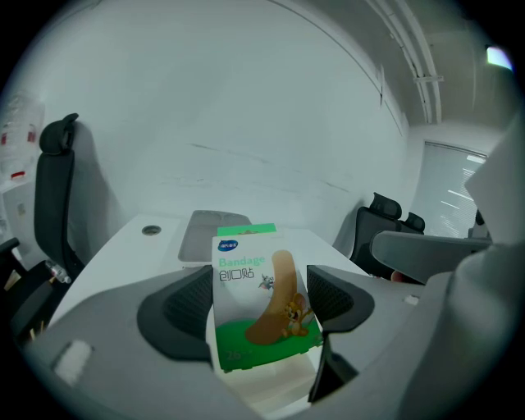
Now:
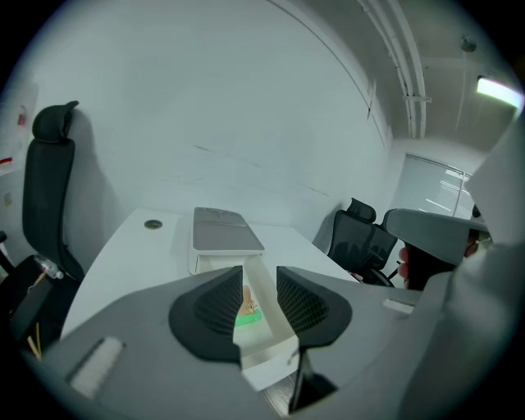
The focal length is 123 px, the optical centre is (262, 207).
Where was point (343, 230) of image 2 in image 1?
[366, 229]
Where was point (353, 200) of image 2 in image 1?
[376, 195]
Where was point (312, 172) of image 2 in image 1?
[328, 165]
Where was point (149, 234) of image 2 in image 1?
[146, 240]
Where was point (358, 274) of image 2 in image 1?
[383, 277]
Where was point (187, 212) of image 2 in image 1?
[187, 216]
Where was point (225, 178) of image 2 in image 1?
[229, 177]
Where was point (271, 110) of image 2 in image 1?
[274, 99]
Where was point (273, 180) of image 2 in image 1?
[283, 176]
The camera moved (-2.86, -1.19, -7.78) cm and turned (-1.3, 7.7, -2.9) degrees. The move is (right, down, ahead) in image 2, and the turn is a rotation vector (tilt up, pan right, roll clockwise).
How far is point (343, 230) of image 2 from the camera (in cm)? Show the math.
Match in image 1: (366, 229)
Lens distortion: too large to triangulate
Depth by eye ≈ 101.7 cm
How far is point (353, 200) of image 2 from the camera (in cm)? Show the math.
Match in image 1: (376, 195)
Lens distortion: too large to triangulate
Depth by eye ≈ 102.9 cm
